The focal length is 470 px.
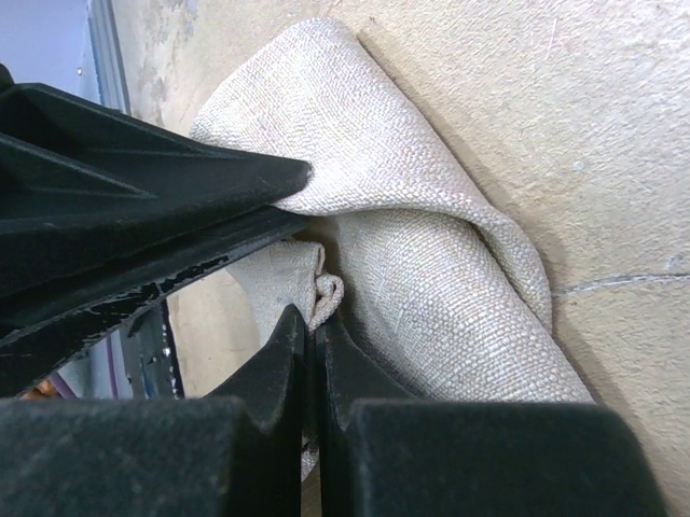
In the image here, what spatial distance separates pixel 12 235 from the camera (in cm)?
8.1

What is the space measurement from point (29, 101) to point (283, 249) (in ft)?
0.252

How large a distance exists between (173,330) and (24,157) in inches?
8.87

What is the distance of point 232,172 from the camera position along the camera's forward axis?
114 mm

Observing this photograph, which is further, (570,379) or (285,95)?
(285,95)

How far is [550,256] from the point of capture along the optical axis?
9.7cm

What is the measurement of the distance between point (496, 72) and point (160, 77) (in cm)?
27.7

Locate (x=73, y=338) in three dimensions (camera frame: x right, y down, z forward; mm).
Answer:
(-60, 18, 99)

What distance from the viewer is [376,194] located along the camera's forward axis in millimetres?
104

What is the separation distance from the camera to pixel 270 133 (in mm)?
129

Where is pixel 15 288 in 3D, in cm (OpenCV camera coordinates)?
(-6.2, 0.6, 8.4)

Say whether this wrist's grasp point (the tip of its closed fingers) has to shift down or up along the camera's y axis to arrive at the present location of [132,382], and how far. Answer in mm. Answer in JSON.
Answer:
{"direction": "down", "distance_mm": 89}

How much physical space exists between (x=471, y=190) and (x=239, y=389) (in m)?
0.063

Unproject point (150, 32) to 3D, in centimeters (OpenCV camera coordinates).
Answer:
(-14.1, -16.4, 33.1)

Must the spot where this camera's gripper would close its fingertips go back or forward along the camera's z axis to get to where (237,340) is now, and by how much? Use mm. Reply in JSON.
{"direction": "forward", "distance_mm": 75}

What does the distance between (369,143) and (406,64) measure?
3.1 centimetres

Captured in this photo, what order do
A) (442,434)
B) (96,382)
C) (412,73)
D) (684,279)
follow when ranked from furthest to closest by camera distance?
(96,382), (412,73), (684,279), (442,434)

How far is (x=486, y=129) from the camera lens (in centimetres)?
10.8

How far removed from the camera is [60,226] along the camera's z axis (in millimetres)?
86

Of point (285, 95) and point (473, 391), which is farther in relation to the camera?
point (285, 95)

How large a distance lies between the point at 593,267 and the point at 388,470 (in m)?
0.074

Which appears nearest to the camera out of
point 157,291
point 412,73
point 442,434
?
point 442,434

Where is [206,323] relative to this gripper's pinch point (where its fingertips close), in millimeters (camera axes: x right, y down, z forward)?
(-67, 19, 108)

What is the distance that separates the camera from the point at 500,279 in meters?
0.098

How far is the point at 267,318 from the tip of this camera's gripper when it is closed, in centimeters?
1.5

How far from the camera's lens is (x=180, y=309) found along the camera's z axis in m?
0.297
